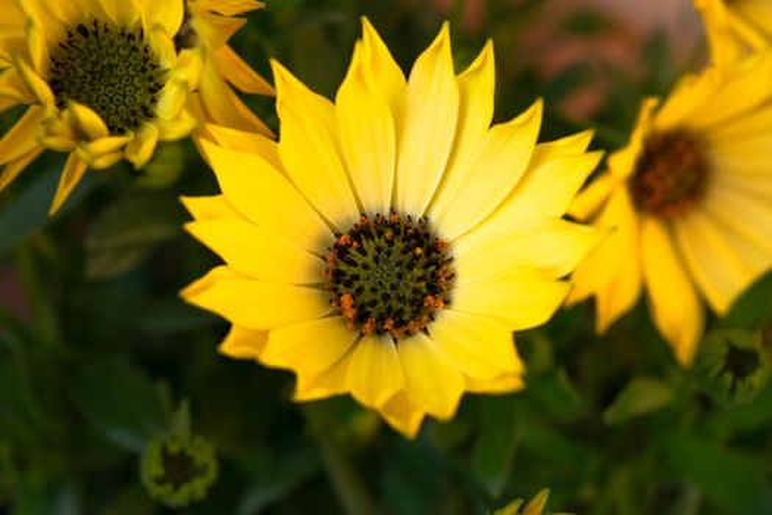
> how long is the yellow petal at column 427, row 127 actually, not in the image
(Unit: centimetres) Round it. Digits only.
3
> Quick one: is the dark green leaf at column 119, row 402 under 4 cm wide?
yes
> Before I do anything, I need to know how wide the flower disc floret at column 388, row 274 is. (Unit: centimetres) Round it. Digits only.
2
